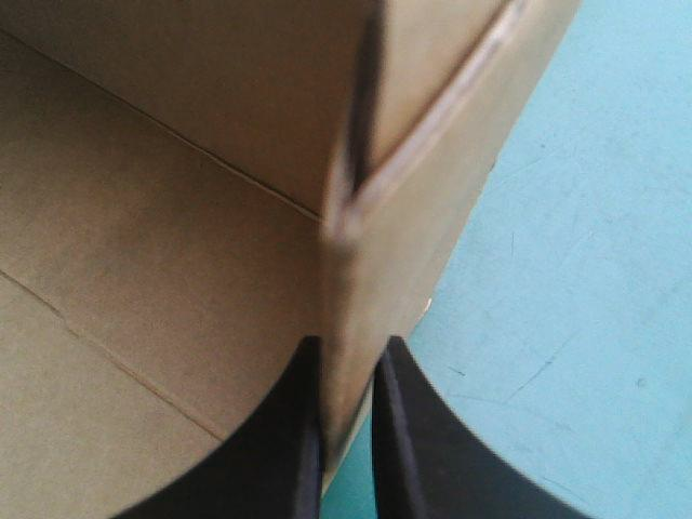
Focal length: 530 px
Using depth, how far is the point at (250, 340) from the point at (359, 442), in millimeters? 61 mm
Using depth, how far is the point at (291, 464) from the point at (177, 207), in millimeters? 196 mm
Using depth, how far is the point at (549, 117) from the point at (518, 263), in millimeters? 82 mm
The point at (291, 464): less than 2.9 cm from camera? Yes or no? no
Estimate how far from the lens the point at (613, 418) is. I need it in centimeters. 21.5 cm
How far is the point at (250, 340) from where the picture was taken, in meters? 0.226 m
